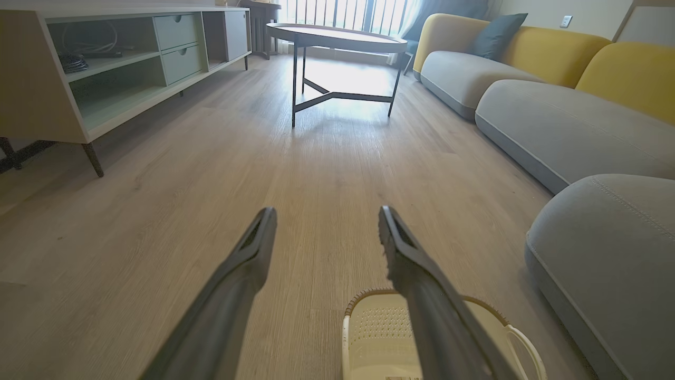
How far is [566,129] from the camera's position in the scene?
39.39 inches

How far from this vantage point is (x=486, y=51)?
2.183 metres

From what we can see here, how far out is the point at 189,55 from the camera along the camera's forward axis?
53.68 inches

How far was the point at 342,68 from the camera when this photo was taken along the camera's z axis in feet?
9.119

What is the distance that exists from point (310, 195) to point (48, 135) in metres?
0.869

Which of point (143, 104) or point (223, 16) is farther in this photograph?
point (223, 16)

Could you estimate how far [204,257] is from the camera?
68.9 centimetres

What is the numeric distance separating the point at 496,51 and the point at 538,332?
230.9 cm

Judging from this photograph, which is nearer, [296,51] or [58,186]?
[58,186]

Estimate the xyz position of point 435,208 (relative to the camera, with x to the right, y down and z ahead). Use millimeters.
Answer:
(374, 99, 951)

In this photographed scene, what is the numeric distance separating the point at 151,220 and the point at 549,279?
3.577ft

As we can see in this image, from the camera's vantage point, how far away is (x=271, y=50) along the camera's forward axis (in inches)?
123.42

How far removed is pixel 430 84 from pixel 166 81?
203.4 centimetres

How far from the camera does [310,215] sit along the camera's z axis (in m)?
0.862

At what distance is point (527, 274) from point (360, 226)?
1.652 feet

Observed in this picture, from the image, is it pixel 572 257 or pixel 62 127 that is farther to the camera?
pixel 62 127

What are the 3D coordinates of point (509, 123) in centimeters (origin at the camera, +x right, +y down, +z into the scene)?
(91.0, -30.4, 131.8)

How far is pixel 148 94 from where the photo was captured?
1131mm

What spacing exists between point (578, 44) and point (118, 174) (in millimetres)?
2528

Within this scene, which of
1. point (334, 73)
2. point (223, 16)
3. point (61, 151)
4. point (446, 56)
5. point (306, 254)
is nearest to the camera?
point (306, 254)

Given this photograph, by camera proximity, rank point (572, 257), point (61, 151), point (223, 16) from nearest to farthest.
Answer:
1. point (572, 257)
2. point (61, 151)
3. point (223, 16)

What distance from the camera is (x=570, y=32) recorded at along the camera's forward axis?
1606 mm

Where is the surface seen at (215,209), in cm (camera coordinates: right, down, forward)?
(-39.3, 9.1, 84.4)
